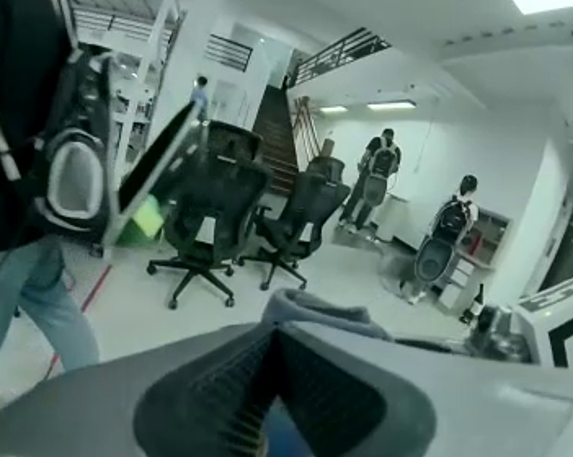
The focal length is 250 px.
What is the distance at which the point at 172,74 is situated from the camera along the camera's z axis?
1548 mm

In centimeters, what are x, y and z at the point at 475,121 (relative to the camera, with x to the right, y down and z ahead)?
(265.2, -141.0, 276.2)

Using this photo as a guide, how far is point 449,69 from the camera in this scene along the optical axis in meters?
2.171

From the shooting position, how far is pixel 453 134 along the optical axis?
3101 mm

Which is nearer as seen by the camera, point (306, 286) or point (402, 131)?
point (306, 286)

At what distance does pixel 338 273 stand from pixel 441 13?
282.5 cm

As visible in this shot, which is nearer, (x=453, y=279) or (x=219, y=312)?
(x=219, y=312)

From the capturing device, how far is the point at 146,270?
62.43 inches

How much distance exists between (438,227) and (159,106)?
2.712 metres

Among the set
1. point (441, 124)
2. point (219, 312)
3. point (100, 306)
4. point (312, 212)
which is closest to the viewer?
point (100, 306)

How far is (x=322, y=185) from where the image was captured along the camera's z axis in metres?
1.716

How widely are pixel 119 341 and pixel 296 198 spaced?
4.529ft

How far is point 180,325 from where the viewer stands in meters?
1.284

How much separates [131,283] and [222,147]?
3.483 feet

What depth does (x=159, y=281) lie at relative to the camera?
5.072 feet

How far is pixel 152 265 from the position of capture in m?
1.566

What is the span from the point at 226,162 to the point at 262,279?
47.32 inches

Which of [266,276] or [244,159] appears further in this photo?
[266,276]

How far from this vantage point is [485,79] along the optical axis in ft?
7.144

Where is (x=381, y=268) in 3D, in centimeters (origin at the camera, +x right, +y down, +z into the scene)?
(120.7, 52.3, 306.7)

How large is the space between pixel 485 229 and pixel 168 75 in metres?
3.574

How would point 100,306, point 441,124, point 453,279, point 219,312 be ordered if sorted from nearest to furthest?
point 100,306 → point 219,312 → point 453,279 → point 441,124

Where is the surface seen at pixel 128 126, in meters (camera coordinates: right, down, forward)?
(-0.950, -0.597, 1.229)
